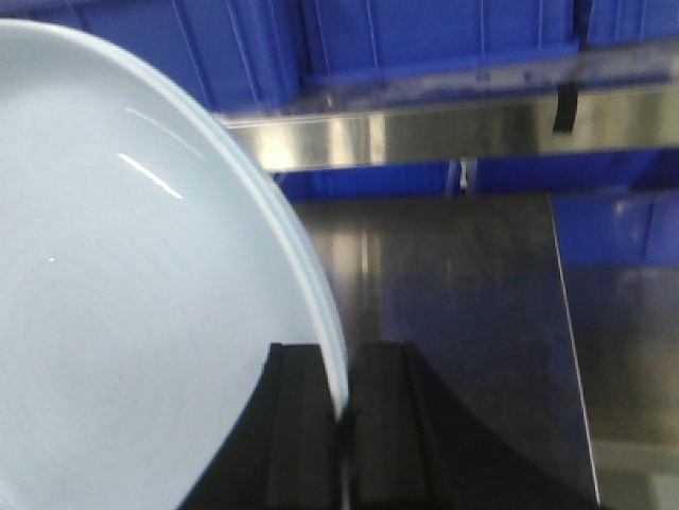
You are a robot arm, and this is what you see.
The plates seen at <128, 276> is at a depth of 14 centimetres.
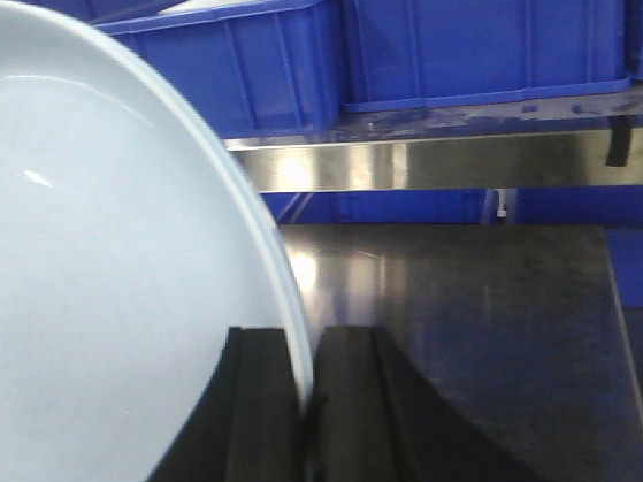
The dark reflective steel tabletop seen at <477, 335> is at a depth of 49 centimetres.
